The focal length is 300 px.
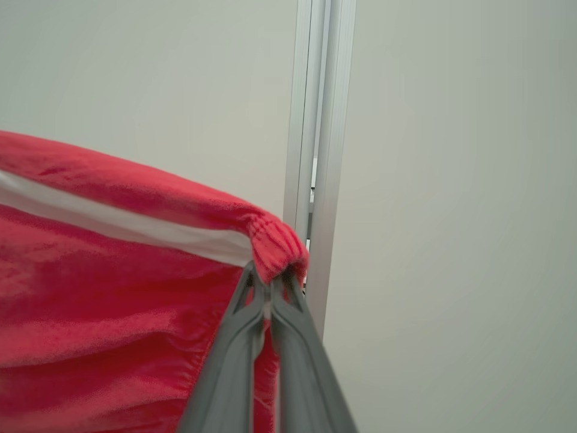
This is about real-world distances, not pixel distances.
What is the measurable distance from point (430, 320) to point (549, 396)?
15.8 cm

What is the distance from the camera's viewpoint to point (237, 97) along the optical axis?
0.36m

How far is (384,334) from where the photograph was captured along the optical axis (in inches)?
15.43

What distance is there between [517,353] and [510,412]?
0.07m

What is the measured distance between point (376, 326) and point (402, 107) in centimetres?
27.1

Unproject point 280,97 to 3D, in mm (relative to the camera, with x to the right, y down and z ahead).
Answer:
(-11, -145, 357)

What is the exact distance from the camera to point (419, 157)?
0.35m

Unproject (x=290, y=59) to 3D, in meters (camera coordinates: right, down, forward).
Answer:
(0.002, -0.188, 0.350)

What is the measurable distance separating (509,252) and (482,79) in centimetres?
20.0

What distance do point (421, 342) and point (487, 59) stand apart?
340mm

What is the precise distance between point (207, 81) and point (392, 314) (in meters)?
0.38

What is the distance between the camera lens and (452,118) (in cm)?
34.1

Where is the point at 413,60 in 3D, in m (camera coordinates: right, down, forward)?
(0.138, -0.174, 0.336)

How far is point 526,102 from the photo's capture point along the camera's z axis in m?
0.33

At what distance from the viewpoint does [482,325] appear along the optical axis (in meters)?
0.38

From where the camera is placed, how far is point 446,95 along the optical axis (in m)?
0.34

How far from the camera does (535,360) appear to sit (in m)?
0.36

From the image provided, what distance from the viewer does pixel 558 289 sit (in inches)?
14.06
